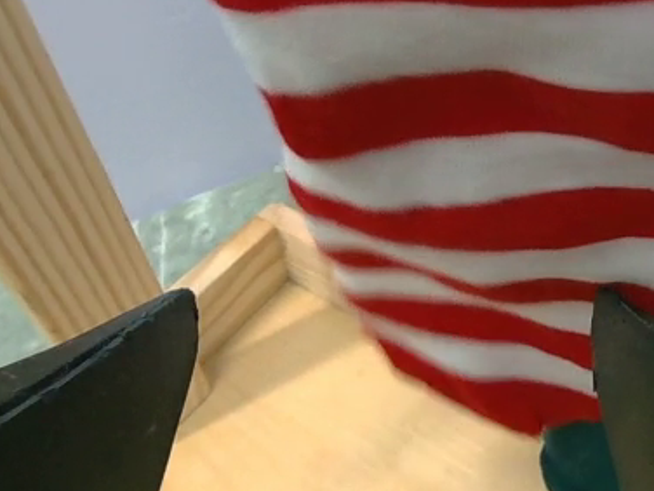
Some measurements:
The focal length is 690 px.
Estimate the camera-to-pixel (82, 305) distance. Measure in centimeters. 27.3 cm.
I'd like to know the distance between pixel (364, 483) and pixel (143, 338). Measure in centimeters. 22.5 cm.
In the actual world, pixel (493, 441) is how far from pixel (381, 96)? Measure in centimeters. 25.7 cm.
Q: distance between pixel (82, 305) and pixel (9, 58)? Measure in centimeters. 10.1 cm.
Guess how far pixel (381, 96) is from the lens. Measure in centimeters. 11.3 cm.
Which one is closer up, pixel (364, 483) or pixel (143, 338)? Pixel (143, 338).
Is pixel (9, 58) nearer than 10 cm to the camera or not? No.
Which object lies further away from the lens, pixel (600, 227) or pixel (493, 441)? Pixel (493, 441).
